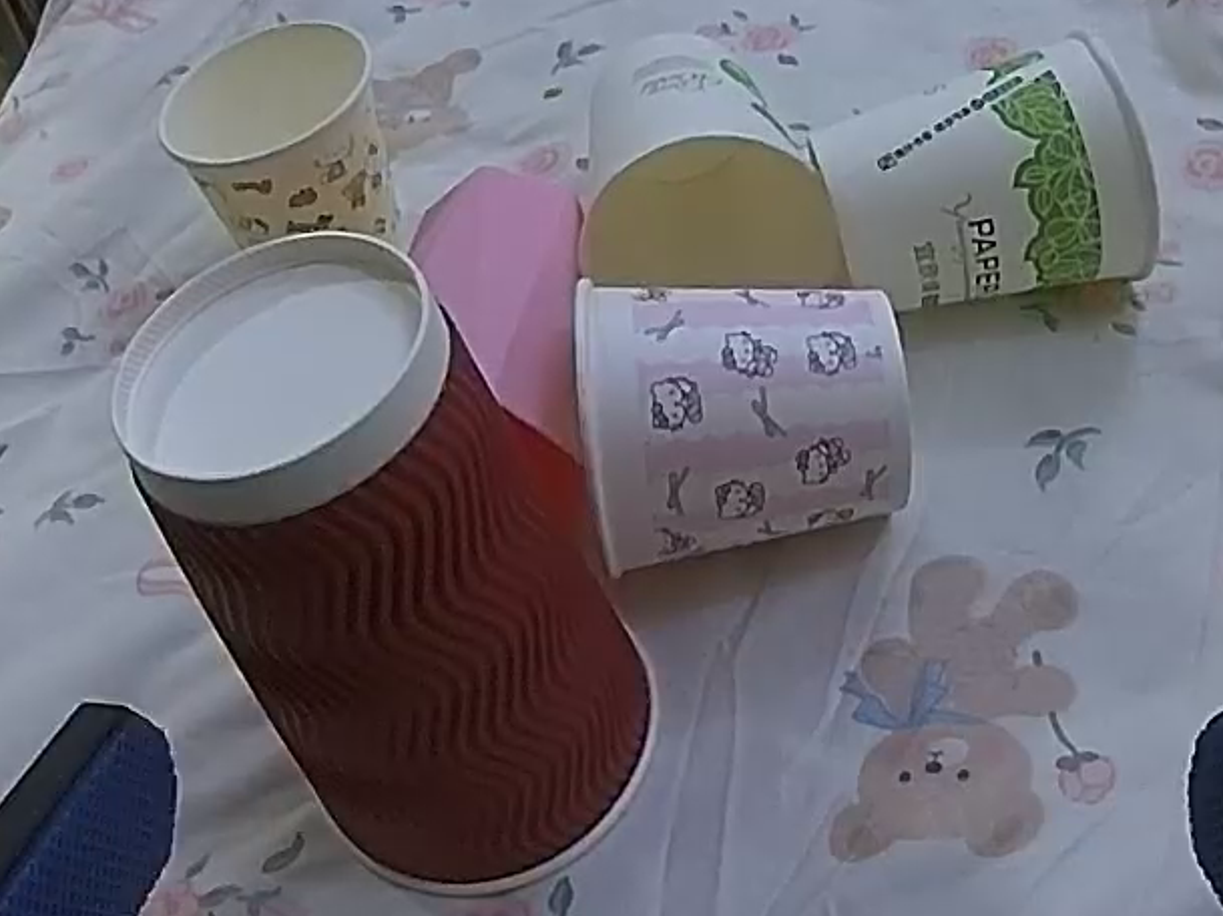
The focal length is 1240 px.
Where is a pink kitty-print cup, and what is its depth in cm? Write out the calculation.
Position in the image: (744, 422)
Opposite edges: (581, 429), (909, 404)
Span in pixels = sqrt((909 - 581)**2 + (429 - 404)**2) = 329 px
True span ~ 7.2 cm
Depth = focal length * true span / span in pixels = 1240 * 7.2 / 329 = 27.1 cm
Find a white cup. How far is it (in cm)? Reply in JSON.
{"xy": [703, 181], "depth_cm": 31.3}
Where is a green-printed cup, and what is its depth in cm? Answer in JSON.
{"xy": [995, 201], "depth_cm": 30.5}
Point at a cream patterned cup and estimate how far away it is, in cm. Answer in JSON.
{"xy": [292, 135], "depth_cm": 35.3}
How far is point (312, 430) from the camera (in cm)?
18.5
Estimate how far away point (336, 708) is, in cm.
21.1
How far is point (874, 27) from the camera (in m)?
0.45
